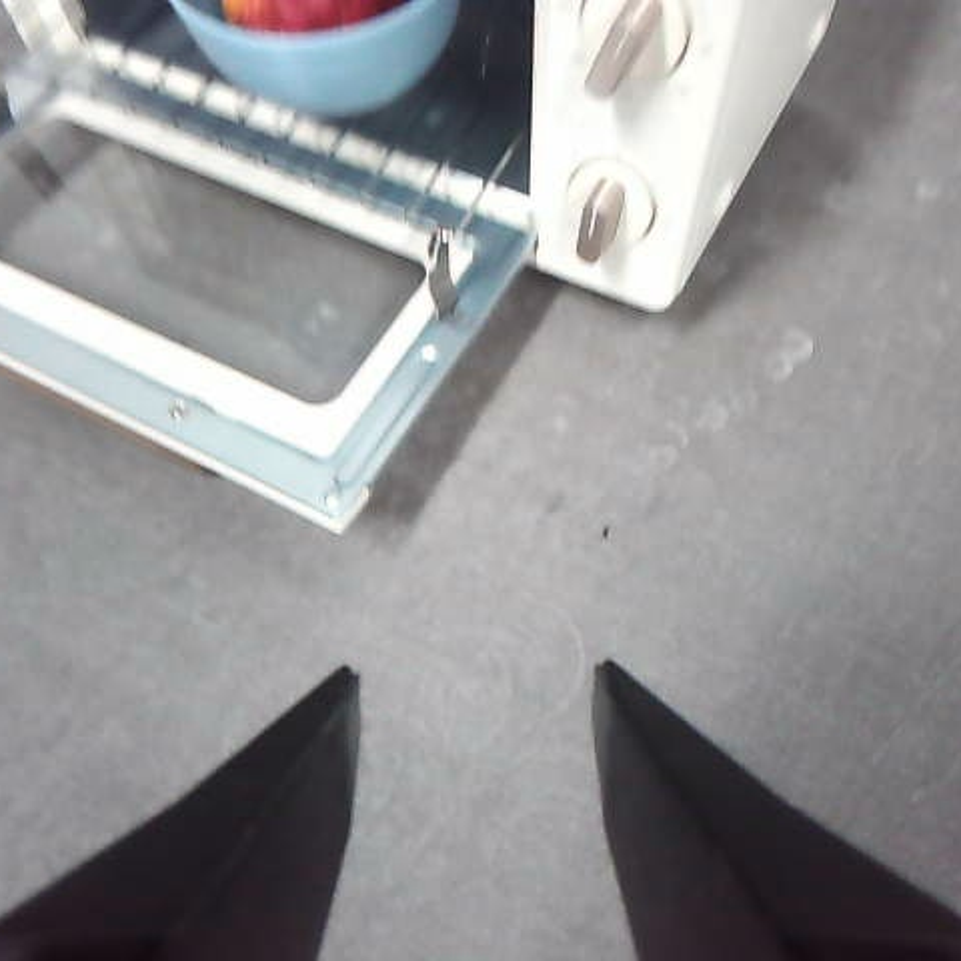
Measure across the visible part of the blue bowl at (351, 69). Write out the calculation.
Physical size ~ 8.9 cm
Opposite edges: (207, 58), (437, 58)
Size in pixels = 437 - 207 = 230 px
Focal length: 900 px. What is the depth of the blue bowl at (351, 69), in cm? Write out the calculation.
Depth = focal length * physical size / size in pixels = 900 * 8.9 / 230 = 34.8 cm
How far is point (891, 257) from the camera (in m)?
0.441
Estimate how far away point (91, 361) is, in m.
0.352
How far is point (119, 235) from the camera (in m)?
0.464
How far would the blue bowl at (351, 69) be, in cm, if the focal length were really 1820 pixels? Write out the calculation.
Depth = focal length * physical size / size in pixels = 1820 * 8.9 / 230 = 70.4 cm
